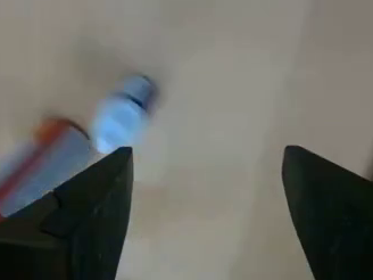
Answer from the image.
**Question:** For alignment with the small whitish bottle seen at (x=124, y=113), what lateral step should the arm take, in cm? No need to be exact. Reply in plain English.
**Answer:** I'd say 3 centimeters left.

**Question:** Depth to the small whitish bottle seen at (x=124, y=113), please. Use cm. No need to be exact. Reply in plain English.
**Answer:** Around 15 centimeters.

